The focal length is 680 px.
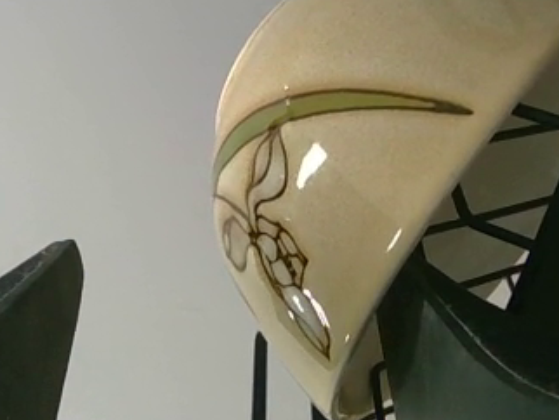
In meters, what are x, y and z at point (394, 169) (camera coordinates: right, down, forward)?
(0.017, -0.006, 0.104)

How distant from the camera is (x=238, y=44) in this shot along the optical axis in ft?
1.448

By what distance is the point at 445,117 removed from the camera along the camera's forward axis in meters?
0.101

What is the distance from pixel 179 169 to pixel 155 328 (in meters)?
0.174

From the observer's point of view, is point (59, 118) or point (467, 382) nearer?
point (467, 382)

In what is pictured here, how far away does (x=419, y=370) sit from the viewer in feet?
0.366

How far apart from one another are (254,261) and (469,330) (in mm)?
47

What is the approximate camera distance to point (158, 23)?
0.434 m

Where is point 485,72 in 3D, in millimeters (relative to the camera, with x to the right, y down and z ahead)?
(30, -20, 101)

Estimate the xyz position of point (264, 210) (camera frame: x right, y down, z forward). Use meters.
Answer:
(-0.003, 0.000, 0.123)

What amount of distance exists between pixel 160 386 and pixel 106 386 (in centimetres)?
5.2

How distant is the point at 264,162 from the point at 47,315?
0.159ft

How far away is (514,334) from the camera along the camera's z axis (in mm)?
94

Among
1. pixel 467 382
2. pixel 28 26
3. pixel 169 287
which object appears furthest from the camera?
pixel 169 287

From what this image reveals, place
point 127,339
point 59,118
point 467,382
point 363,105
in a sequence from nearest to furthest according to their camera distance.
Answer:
point 467,382
point 363,105
point 59,118
point 127,339

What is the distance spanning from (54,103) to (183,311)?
21.4 centimetres

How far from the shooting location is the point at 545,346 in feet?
0.296

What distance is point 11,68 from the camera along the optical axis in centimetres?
46.2

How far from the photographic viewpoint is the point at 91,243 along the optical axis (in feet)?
1.802

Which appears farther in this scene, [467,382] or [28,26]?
[28,26]

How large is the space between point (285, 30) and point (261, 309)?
0.178ft

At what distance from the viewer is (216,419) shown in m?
0.681

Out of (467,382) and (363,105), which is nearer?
(467,382)
